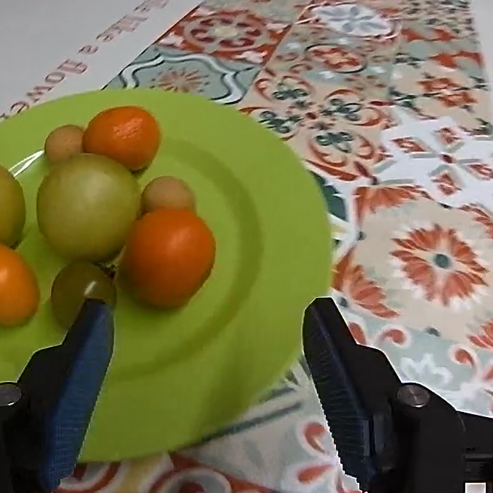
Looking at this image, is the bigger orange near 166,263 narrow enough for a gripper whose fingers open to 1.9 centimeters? no
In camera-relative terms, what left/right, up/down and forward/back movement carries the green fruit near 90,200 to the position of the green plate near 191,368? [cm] right by 4.3 centimeters; down by 6.6 centimeters; back by 1.8 centimeters
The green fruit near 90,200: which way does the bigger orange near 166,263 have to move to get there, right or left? left
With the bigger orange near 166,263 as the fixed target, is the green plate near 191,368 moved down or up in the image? up
